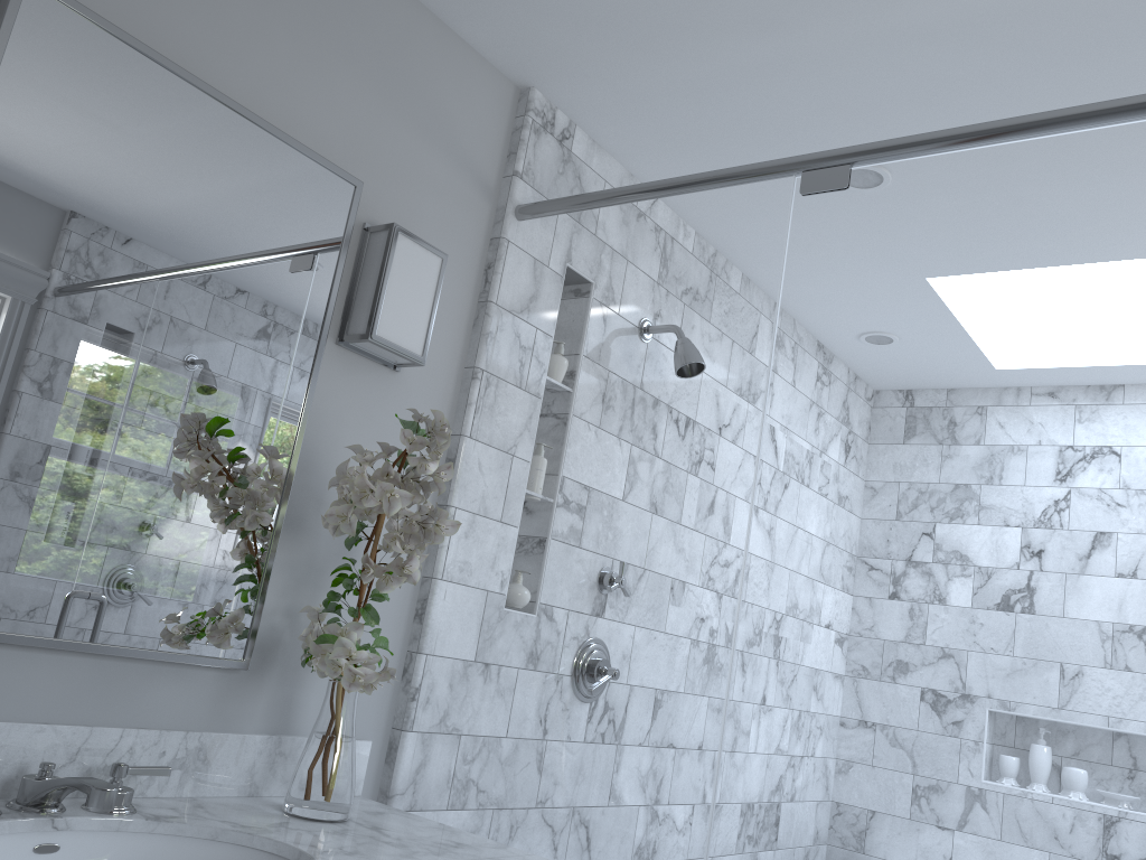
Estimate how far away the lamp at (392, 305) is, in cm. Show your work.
Edges: (407, 231), (376, 361)
True size ≈ 27.8 cm
Size in the image = √((407 − 376)² + (361 − 231)²) = 134 px
Focal length ≈ 990 px
Distance = focal length × true size / size in the image = 990 × 27.8 / 134 = 205.4 cm
